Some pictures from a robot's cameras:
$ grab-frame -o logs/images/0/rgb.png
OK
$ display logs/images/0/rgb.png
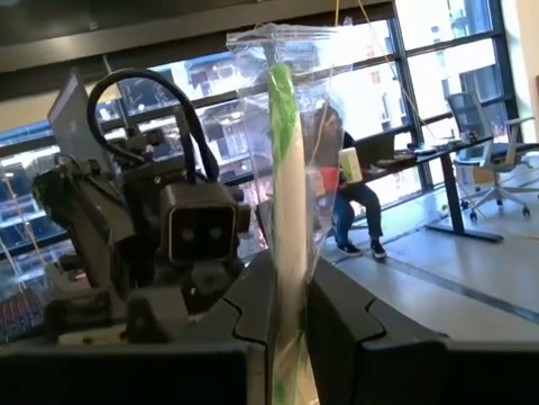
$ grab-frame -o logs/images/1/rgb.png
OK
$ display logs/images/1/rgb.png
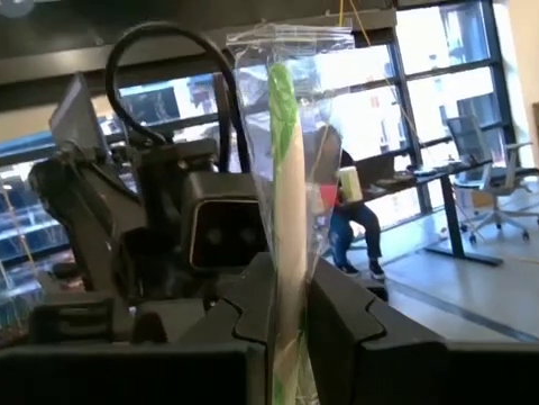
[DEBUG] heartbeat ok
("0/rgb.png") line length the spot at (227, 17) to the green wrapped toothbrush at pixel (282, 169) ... 3.65 metres.
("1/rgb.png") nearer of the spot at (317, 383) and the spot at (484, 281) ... The spot at (317, 383).
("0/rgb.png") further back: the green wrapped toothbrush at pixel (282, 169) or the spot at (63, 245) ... The spot at (63, 245).
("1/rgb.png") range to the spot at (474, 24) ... 4.46 metres.
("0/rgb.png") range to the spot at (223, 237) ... 0.25 metres.
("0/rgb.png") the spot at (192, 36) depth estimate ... 3.26 metres.
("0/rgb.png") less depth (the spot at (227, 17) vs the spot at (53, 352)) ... The spot at (53, 352).
